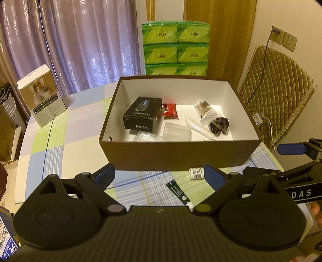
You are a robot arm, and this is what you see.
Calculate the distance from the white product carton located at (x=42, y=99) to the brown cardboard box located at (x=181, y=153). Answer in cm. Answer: 48.3 cm
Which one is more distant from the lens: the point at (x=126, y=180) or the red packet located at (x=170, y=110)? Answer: the red packet located at (x=170, y=110)
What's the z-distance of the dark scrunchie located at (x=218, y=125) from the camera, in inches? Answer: 15.7 in
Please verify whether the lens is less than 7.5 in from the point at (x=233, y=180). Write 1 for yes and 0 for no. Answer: 1
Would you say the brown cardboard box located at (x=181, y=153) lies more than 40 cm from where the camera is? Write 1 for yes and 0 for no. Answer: 0
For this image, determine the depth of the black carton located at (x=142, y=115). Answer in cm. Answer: 37.9 cm
